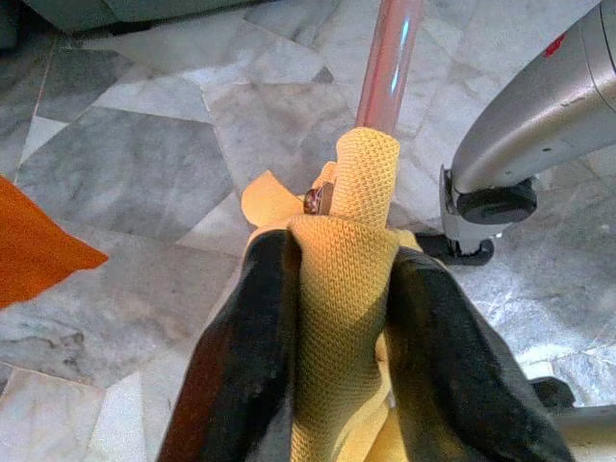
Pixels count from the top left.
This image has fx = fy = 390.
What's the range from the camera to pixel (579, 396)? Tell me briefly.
658 mm.
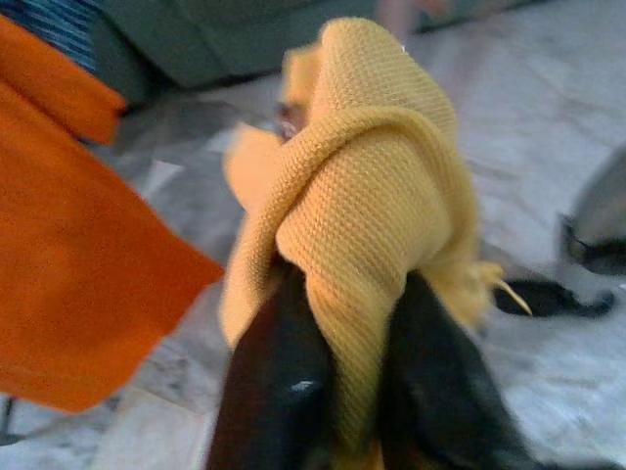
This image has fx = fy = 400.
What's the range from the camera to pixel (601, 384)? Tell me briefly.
646 mm.
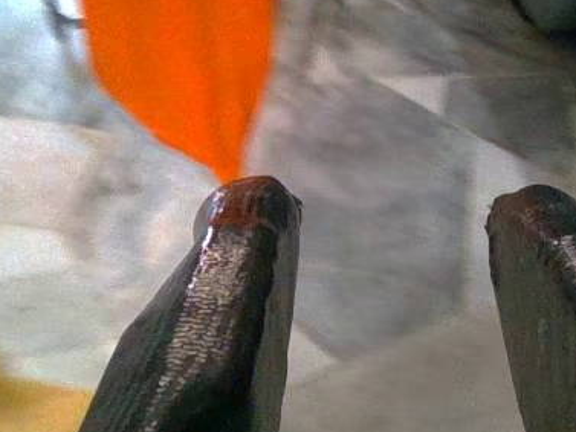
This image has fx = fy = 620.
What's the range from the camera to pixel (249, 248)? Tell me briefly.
72 mm.
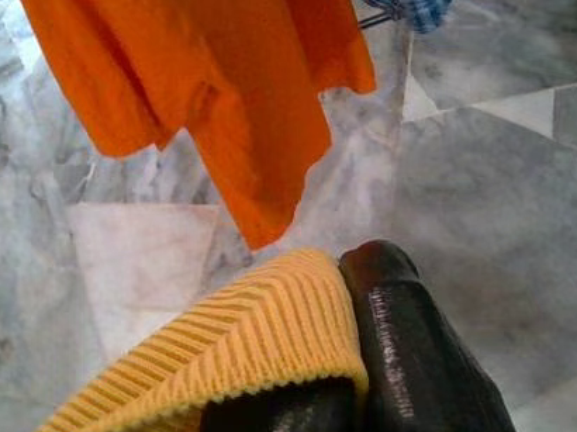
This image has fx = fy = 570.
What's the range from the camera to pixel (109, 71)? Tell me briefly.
457 mm.
